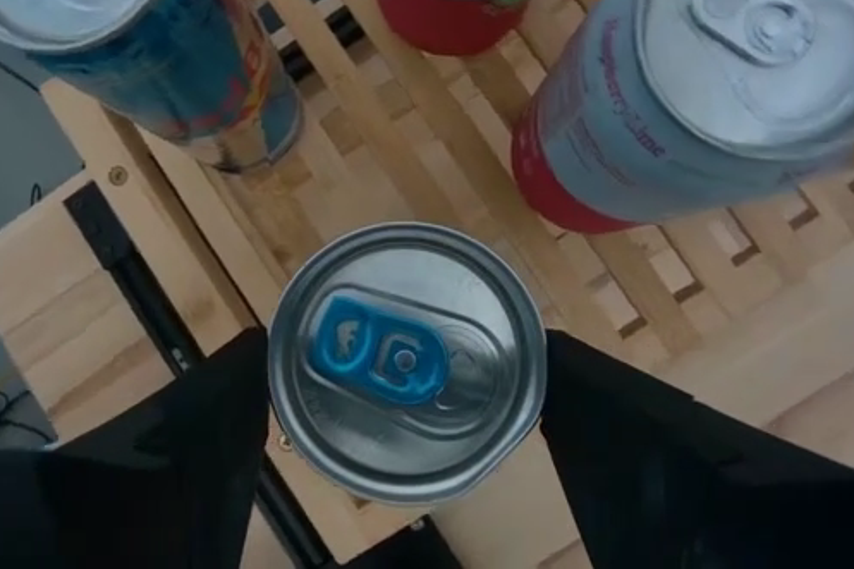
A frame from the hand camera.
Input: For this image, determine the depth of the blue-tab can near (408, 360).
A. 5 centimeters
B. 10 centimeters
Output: B
